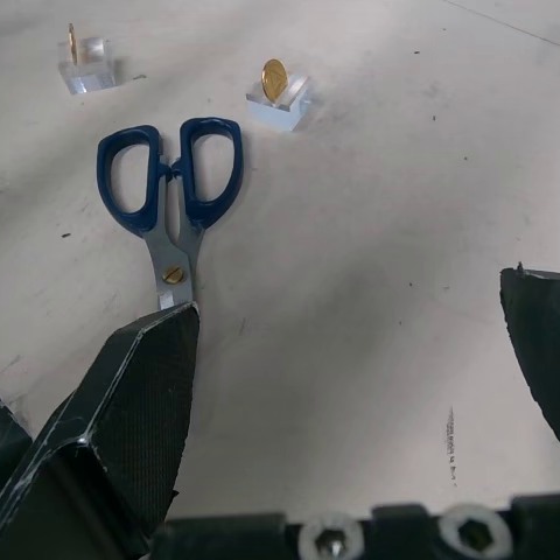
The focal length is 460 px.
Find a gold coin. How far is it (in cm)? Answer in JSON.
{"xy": [273, 75], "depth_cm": 27.4}
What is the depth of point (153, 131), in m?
0.267
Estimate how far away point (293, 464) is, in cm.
18.3
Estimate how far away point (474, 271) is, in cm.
23.6
